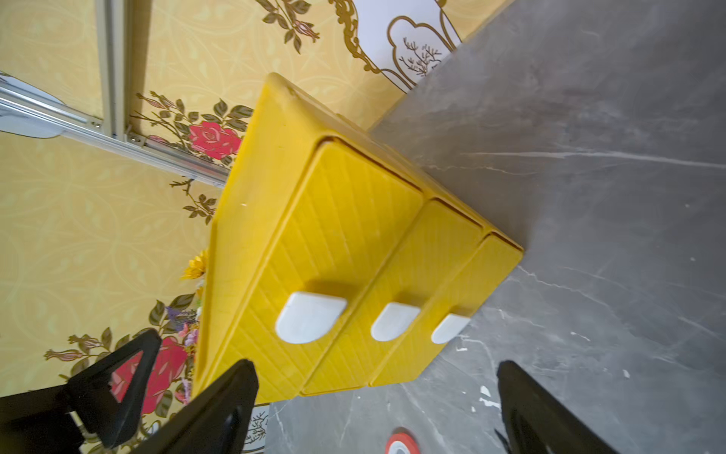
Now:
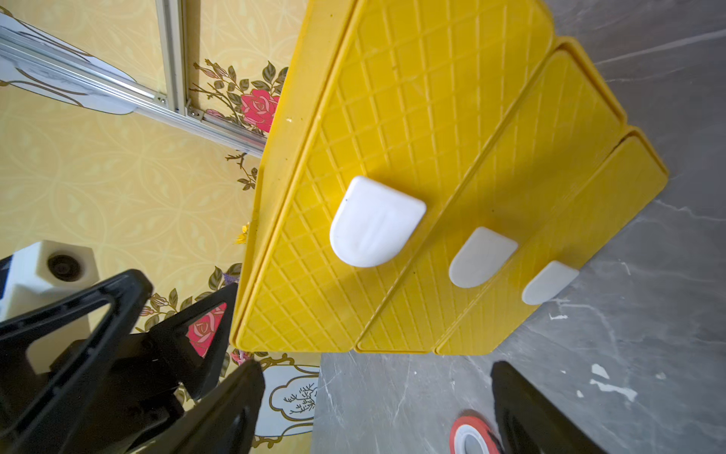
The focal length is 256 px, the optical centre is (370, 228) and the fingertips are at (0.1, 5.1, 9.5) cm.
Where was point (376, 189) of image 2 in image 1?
[309, 297]
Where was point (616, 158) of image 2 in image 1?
[483, 248]
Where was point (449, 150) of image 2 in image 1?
[362, 262]
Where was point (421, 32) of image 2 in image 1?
[336, 209]
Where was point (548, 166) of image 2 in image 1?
[435, 261]
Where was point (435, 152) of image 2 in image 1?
[352, 265]
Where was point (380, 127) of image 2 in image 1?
[312, 258]
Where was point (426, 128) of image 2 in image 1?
[345, 253]
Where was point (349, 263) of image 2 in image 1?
[290, 342]
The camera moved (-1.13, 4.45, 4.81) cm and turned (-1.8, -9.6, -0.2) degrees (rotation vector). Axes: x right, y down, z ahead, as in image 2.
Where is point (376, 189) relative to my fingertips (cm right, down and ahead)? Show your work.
In image 1: (309, 297)
Lens distortion: small, but non-square pixels can throw off triangulation
Depth: about 9.6 cm
Right of the camera = (x - centre x) * depth / focal length = (376 - 370) * 9.6 / 256 = 0.2 cm
Down from the camera = (y - centre y) * depth / focal length = (189 - 228) * 9.6 / 256 = -1.5 cm
From the fingertips = (right, down, depth) - fingertips = (0.2, -1.5, 9.6) - (0.1, 5.1, 9.5) = (0.1, -6.6, 0.1) cm
Between the fingers? no
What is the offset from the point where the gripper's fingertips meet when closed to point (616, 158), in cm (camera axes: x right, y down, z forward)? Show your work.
In image 1: (483, 248)
Lens distortion: small
With the camera's turn undone = (483, 248) rotated by (1.8, 9.6, 0.2) degrees = (539, 242)
Shift in y = 242 - 158 = 84 px
Pixels from centre = 242 - 228 = 14 px
Depth = (focal length * move down - pixels from centre * move ahead) / shift = (256 * 4.45 - 14 * 4.81) / 84 = (1139.2 - 67.34) / 84 = 1071.86 / 84 = 12.8 cm
Right of the camera: about 12.3 cm
Down from the camera: about -3.3 cm
From the fingertips = (right, down, depth) - fingertips = (12.3, -3.3, 12.8) - (0.1, 5.1, 9.5) = (12.2, -8.4, 3.3) cm
Between the fingers? no
